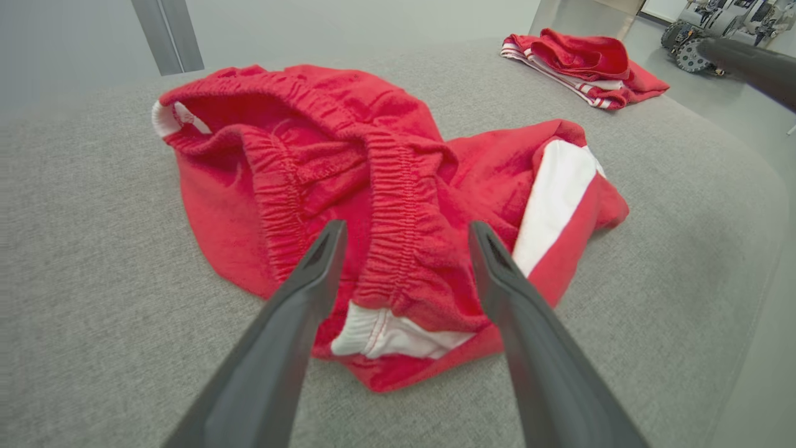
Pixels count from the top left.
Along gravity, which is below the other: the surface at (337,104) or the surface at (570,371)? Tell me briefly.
The surface at (337,104) is lower.
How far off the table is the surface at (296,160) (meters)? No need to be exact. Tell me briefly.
It's 0.05 m up.
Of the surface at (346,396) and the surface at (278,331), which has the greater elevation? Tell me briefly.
The surface at (278,331) is higher.
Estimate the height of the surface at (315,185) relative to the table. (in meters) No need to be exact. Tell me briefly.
Its height is 0.05 m.
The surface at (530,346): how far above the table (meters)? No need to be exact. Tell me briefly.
It's 0.08 m up.
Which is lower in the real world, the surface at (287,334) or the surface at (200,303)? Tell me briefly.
The surface at (200,303) is lower.
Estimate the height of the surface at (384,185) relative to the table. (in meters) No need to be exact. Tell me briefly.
It's 0.07 m up.
